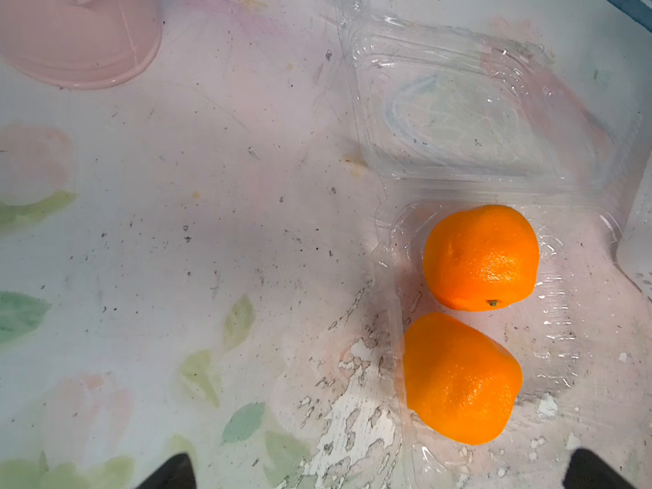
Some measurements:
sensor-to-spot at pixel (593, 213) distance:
33.7 cm.
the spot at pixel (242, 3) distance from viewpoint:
29.2 cm.
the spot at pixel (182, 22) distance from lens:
27.6 cm.
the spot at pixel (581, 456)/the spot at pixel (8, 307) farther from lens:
The spot at pixel (8, 307).
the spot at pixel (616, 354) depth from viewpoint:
30.8 cm.
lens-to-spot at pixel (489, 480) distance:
25.6 cm.
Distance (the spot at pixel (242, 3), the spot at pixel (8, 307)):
23.0 cm.
